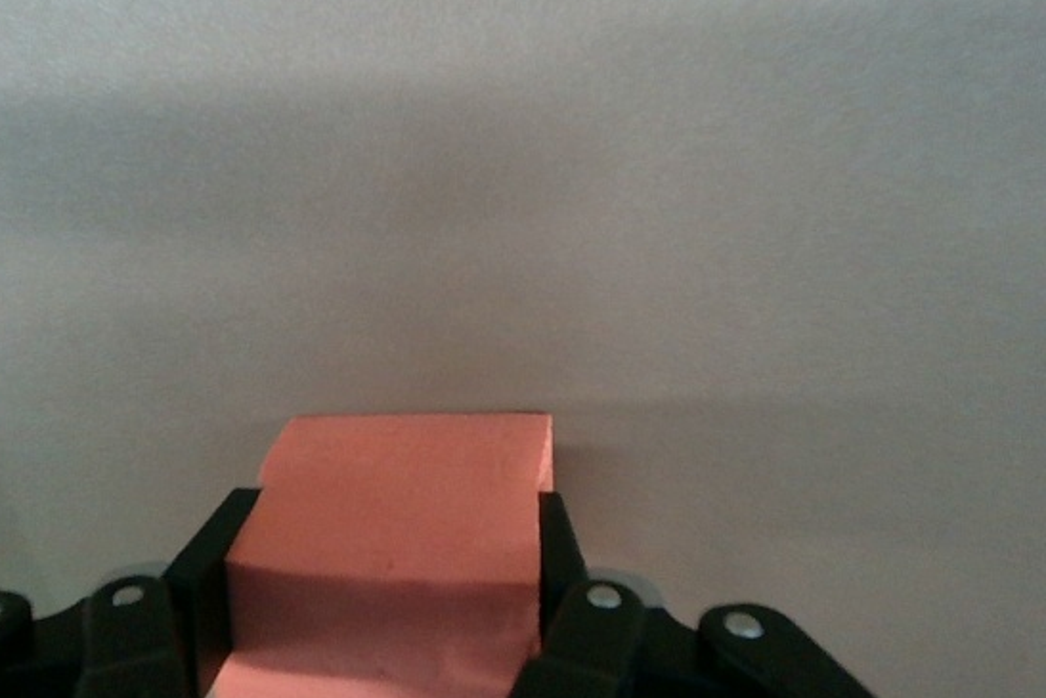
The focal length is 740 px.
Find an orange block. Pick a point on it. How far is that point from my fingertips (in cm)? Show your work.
Where the fingertips would meet: pixel (393, 550), depth ~ 16.4 cm
Orange block: pixel (385, 557), depth ~ 12.7 cm
Ahead = object depth - fingertip depth = 12.7 - 16.4 = -3.7 cm
Right of the fingertips ~ 0.1 cm
Down from the fingertips ~ -1.3 cm
Total distance = sqrt(ahead**2 + right**2 + down**2) = sqrt((-3.7)**2 + 0.1**2 + (-1.3)**2) = 3.9 cm
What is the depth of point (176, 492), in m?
0.19
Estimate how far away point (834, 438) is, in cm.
16.3
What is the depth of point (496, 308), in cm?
16.2
